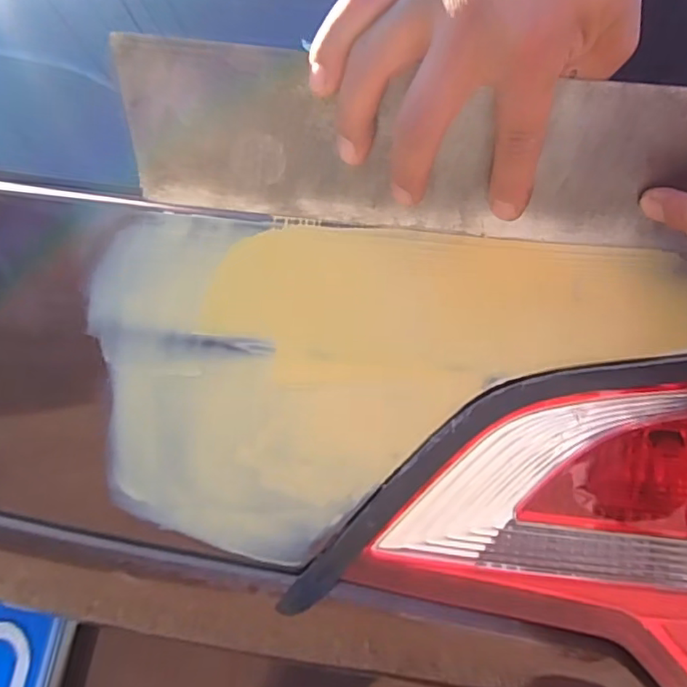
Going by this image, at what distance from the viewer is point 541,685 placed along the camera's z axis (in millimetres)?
337

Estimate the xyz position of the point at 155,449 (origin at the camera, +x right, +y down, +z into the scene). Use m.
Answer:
(-0.095, 0.051, 0.336)

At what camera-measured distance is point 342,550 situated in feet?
1.074

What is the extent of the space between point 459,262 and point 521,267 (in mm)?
33

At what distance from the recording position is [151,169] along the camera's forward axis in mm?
302

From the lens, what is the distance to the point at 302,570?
1.098 feet

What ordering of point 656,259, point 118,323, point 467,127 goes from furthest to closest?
1. point 118,323
2. point 656,259
3. point 467,127

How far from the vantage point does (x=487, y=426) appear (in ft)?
0.982

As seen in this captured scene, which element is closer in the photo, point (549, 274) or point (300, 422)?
point (549, 274)

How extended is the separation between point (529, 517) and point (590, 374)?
0.267 feet

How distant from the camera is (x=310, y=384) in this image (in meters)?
0.313

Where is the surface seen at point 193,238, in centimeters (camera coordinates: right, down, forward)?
(-7.9, -5.8, 31.6)

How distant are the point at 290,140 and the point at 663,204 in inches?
7.19

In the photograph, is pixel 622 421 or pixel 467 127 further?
pixel 622 421

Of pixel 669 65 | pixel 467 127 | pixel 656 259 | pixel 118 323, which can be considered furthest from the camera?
pixel 669 65

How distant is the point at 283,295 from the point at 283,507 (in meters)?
0.111

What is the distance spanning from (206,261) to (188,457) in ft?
0.339

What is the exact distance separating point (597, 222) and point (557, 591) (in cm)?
19.3

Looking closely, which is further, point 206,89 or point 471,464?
point 471,464

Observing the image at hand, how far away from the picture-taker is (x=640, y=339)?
0.286m

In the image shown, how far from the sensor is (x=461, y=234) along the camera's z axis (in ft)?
0.950

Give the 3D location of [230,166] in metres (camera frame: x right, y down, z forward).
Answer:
(-0.057, -0.091, 0.291)

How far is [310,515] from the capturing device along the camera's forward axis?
1.074 ft
